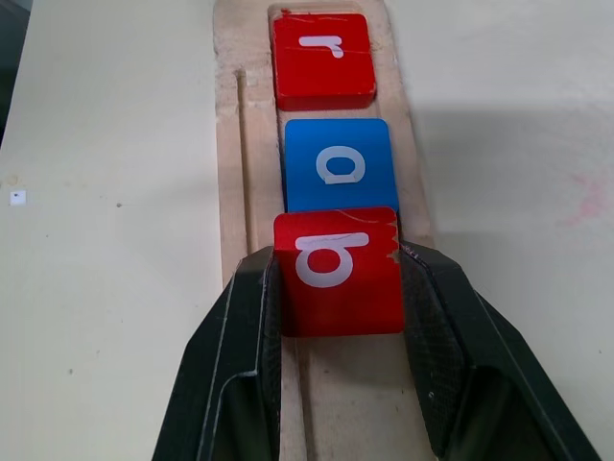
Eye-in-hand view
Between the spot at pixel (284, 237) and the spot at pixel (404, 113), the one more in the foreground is the spot at pixel (284, 237).
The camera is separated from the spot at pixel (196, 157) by 5 inches.
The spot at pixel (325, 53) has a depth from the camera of 5 inches.
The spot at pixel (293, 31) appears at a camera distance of 5 inches.
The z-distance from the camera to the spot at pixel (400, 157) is 5 inches.
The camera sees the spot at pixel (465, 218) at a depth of 5 inches.
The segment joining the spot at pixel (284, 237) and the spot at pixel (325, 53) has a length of 3 inches.
